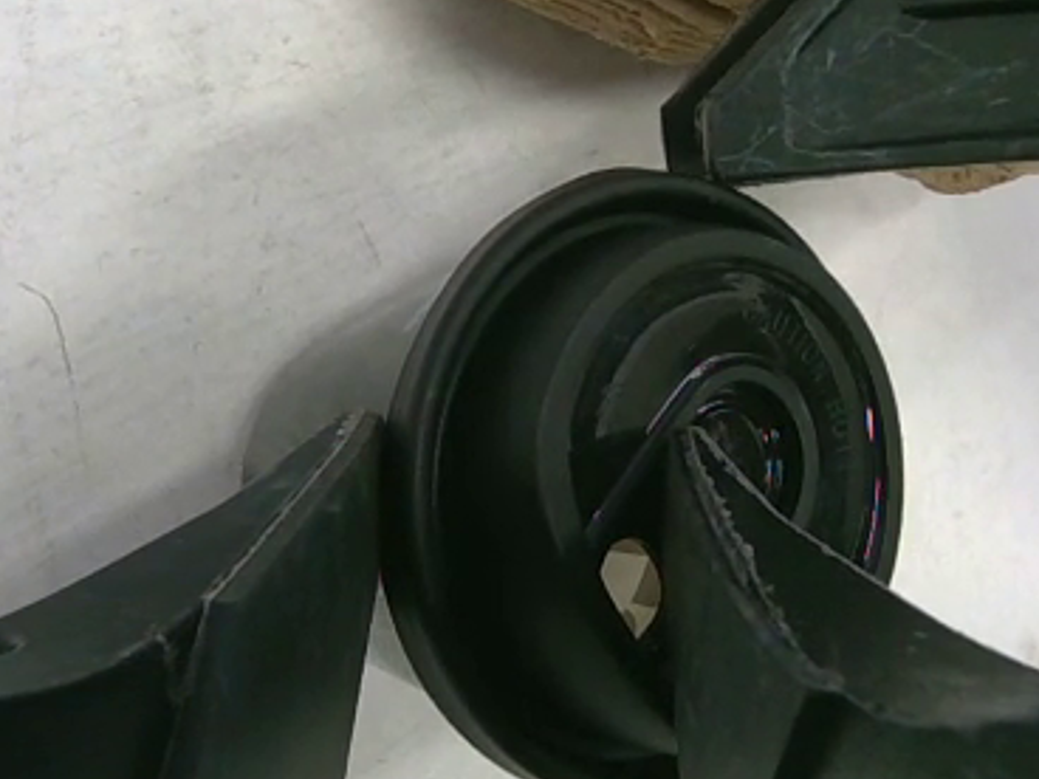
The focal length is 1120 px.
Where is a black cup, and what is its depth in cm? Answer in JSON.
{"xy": [616, 337], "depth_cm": 13.9}
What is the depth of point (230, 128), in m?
0.226
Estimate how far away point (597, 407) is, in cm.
13.6
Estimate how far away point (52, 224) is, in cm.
20.3
